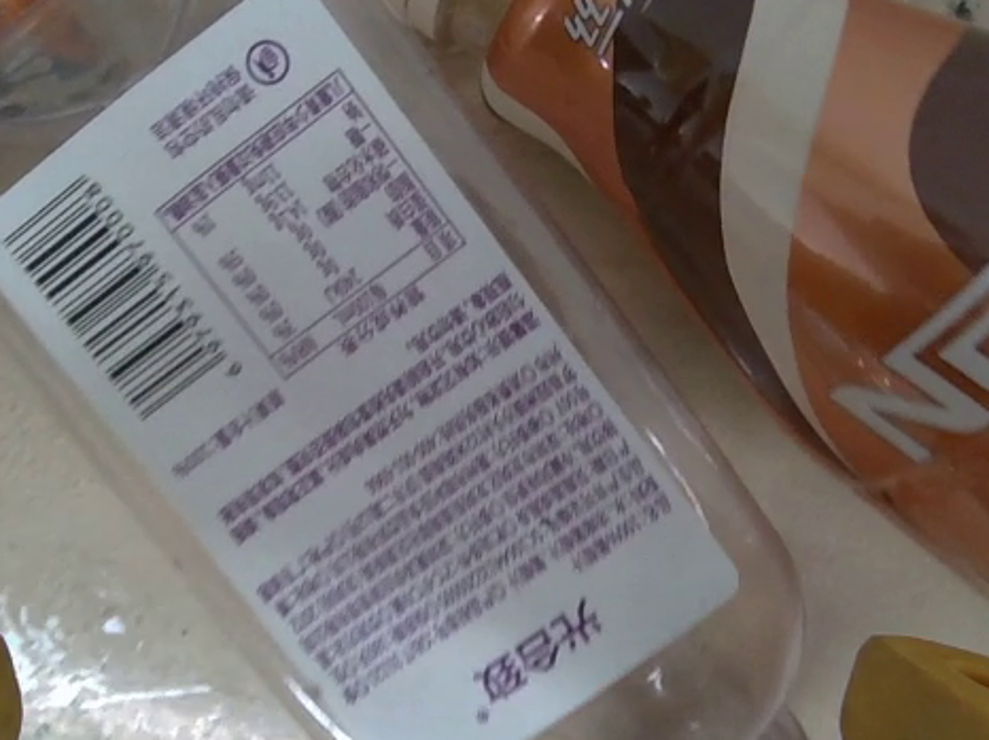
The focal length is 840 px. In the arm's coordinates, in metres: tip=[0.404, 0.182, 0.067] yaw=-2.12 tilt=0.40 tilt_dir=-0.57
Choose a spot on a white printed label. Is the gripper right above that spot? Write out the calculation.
White printed label: at (368, 420)
Where the gripper would land: (429, 637)
Offset right in the image ~ -0.007 m
Offset up in the image ~ 0.027 m
Image right, in the arm's axes = (cos(yaw), sin(yaw)) = (cos(-2.12), sin(-2.12)) = (-0.522, -0.853)
Image up, in the arm's axes = (-sin(yaw), cos(yaw)) = (0.853, -0.522)
Move = offset right * image right + offset up * image up = -0.007 * (-0.522, -0.853) + 0.027 * (0.853, -0.522) = (0.027, -0.008) m
Goal = tip + move = (0.404, 0.182) + (0.027, -0.008) = (0.431, 0.174) m
Length of the move = sqrt(0.027**2 + (-0.008)**2) = 0.028 m
Lined up (within 0.02 m)? 0.028 >= 0.02, so no
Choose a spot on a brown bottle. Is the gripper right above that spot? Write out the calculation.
Brown bottle: at (854, 274)
Where the gripper would land: (429, 637)
Offset right in the image ~ 0.046 m
Offset up in the image ~ 0.045 m
Image right, in the arm's axes = (cos(yaw), sin(yaw)) = (cos(-2.12), sin(-2.12)) = (-0.522, -0.853)
Image up, in the arm's axes = (-sin(yaw), cos(yaw)) = (0.853, -0.522)
Move = offset right * image right + offset up * image up = 0.046 * (-0.522, -0.853) + 0.045 * (0.853, -0.522) = (0.014, -0.063) m
Goal = tip + move = (0.404, 0.182) + (0.014, -0.063) = (0.418, 0.119) m
Length of the move = sqrt(0.014**2 + (-0.063)**2) = 0.065 m
Lined up (within 0.02 m)? 0.065 >= 0.02, so no
